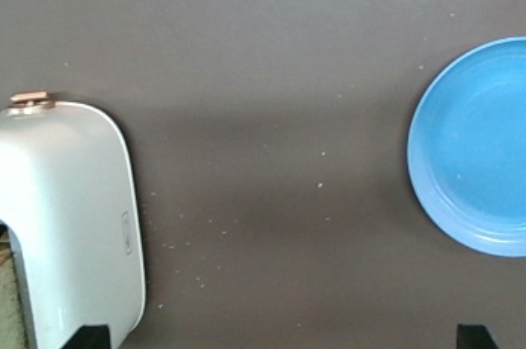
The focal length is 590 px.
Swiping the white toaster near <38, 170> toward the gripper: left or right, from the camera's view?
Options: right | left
right
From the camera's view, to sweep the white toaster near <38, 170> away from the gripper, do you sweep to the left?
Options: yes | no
yes
